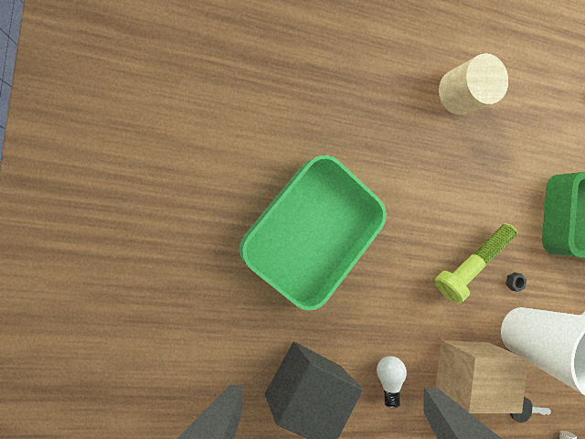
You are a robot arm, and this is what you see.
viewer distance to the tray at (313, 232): 32.7 cm
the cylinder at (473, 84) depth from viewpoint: 32.5 cm
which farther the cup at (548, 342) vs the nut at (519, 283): the nut
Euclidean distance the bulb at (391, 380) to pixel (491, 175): 21.9 cm
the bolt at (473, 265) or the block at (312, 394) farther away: the bolt
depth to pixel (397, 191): 35.0 cm
